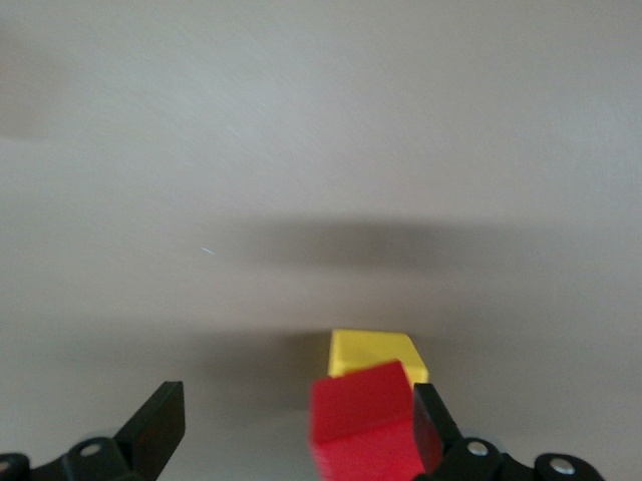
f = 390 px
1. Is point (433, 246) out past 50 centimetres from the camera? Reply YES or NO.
NO
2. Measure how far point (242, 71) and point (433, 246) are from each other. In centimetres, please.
15.9 centimetres
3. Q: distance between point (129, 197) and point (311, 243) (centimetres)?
11.7 centimetres
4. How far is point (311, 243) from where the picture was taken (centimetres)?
24.9 centimetres
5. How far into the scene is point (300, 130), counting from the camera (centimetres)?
23.5 centimetres
